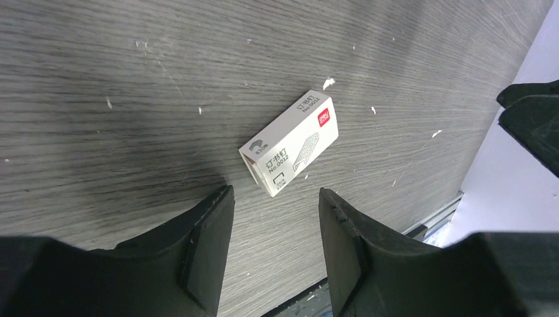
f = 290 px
| the box @ [296, 138] lateral offset from jaws | 12 millimeters to the right |
| the box @ [296, 138] along-axis offset from the gripper tips | 19 millimeters |
